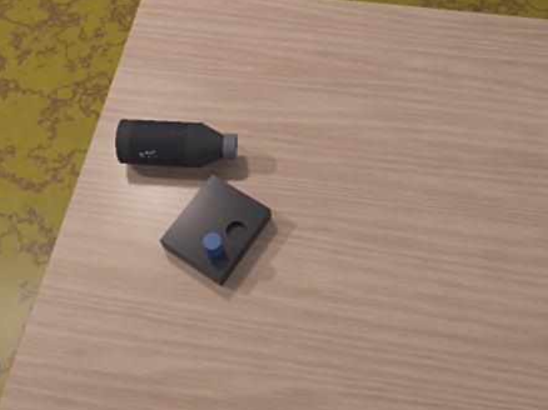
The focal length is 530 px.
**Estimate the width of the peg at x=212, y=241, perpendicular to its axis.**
about 2 cm

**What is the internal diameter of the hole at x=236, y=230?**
about 2 cm

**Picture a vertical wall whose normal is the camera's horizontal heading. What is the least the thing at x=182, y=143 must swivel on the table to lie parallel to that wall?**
about 4 degrees

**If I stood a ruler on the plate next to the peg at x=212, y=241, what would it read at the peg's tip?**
about 2 cm

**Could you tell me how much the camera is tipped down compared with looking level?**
about 65 degrees

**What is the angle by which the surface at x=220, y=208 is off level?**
about 0 degrees

